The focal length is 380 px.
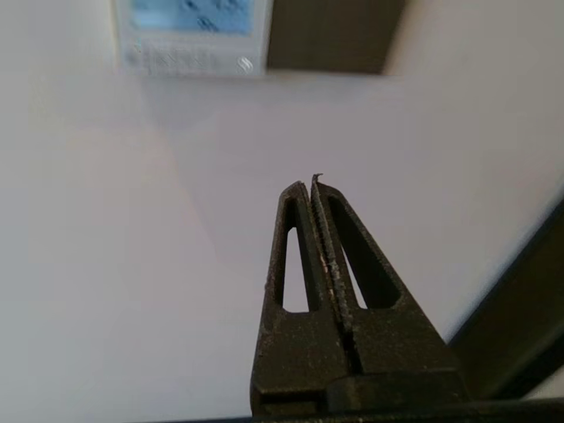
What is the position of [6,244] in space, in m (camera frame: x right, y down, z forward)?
(-0.223, 0.026, 0.289)

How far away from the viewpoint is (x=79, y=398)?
42.2cm

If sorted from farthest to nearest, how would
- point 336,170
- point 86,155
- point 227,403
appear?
point 227,403 → point 336,170 → point 86,155

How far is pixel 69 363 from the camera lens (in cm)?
38.6

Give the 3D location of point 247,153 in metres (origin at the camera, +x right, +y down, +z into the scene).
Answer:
(-0.027, -0.044, 0.284)

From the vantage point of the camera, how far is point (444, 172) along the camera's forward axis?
0.335 m

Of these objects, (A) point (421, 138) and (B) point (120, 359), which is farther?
(B) point (120, 359)

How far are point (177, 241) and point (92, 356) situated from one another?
0.183 m

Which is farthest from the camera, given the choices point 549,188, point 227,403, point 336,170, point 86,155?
point 227,403

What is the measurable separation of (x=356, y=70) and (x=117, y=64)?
0.153 metres

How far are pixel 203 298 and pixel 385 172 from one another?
0.209 m

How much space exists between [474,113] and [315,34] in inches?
5.93

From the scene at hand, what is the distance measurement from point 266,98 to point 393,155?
11.9 cm

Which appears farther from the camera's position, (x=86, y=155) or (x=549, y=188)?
(x=549, y=188)

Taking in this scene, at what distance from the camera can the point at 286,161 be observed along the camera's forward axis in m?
0.296

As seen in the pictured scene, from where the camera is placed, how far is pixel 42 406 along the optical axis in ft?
1.365

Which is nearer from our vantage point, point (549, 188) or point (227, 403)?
point (549, 188)

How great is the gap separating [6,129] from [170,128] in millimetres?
108

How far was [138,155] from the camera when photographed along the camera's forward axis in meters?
0.270

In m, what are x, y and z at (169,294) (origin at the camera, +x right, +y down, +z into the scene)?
(-0.109, 0.080, 0.360)

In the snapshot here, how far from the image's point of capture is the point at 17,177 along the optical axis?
260 millimetres

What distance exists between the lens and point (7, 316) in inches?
12.95

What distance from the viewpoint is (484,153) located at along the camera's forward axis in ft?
1.087
